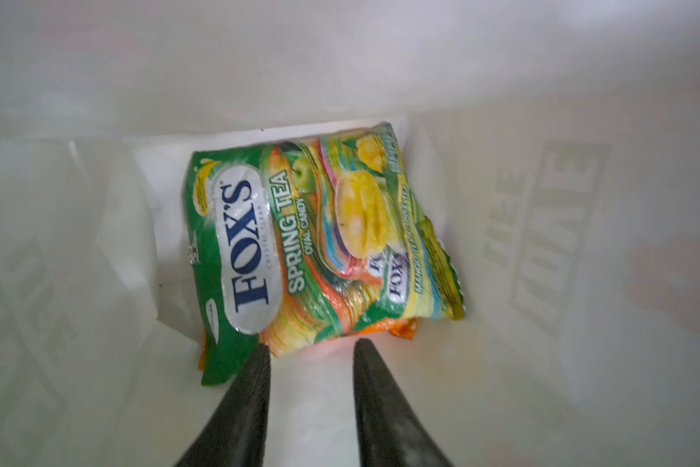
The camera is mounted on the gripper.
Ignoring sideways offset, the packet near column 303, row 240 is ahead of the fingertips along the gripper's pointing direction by 8.1 centimetres.
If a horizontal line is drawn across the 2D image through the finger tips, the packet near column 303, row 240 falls above it.
